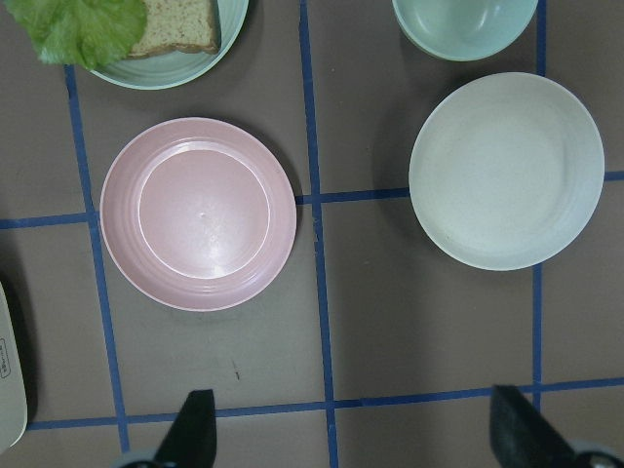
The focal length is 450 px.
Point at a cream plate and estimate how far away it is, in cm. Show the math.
Location: (507, 170)
Edges: (507, 72), (507, 270)
Span in the image = 270 − 72 = 198 px
True span ≈ 20.2 cm
Distance = focal length × true span ÷ span in the image = 450 × 20.2 ÷ 198 = 45.9 cm
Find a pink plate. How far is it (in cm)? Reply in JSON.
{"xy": [198, 212], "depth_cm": 49.1}
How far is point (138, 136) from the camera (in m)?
0.46
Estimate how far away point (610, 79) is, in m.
0.47
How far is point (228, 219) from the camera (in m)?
0.49
